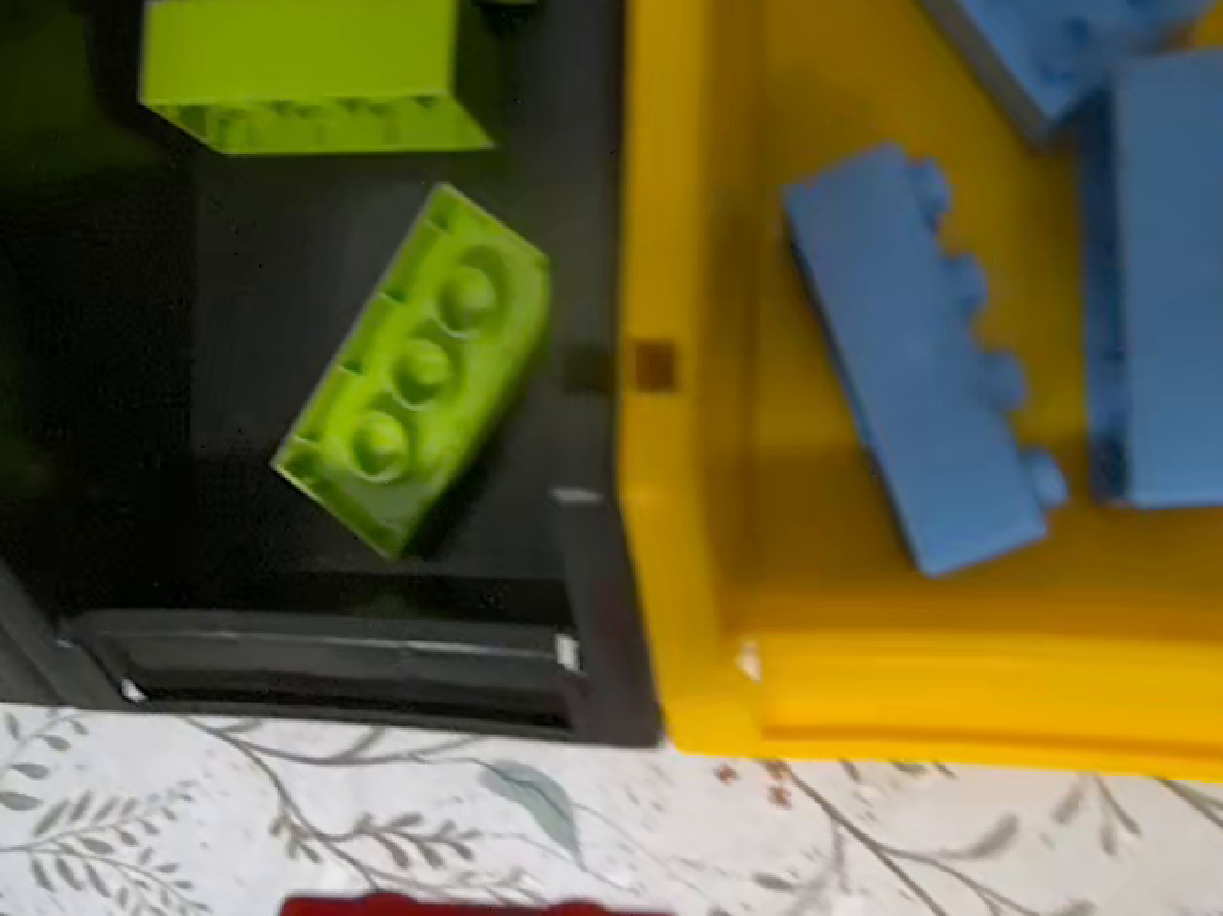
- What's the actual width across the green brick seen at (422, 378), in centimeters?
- approx. 3.5 cm
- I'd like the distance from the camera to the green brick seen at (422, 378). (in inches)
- approx. 9.4 in
